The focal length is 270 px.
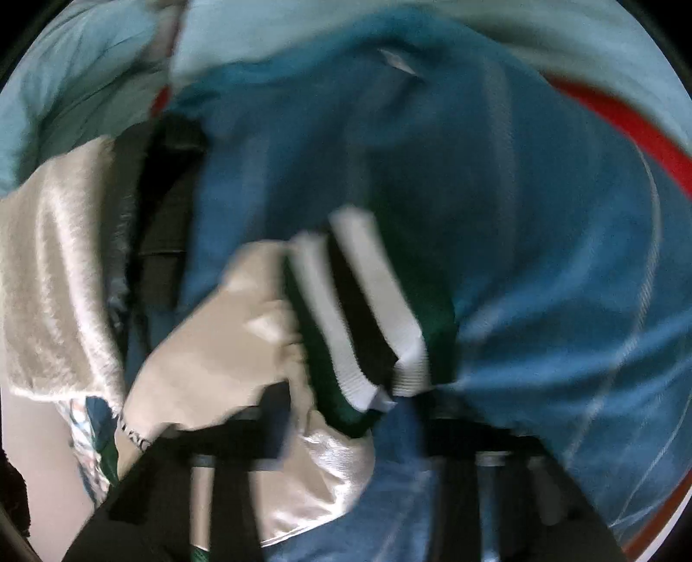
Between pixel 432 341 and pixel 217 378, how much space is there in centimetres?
13.0

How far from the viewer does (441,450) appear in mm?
70

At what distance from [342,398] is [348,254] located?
0.187ft

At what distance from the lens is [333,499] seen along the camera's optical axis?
0.113 meters

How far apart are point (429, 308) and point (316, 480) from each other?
4.21 inches

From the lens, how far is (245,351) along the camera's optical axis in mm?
138

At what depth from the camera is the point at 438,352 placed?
9.3 cm

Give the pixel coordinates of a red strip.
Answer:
[626,116]

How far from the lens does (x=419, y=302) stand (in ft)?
0.303

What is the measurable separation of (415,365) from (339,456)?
57mm

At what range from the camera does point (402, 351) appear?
0.303 ft

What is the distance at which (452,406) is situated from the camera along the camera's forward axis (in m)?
0.086

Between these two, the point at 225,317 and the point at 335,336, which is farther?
the point at 225,317

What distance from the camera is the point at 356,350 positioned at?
9.7cm

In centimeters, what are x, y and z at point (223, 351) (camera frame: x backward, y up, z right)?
(-14.1, -3.3, -7.6)

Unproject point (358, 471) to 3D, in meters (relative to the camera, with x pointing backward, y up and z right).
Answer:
(-0.108, -0.085, 0.003)

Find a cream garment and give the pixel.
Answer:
(52,268)

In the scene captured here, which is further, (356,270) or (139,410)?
(139,410)
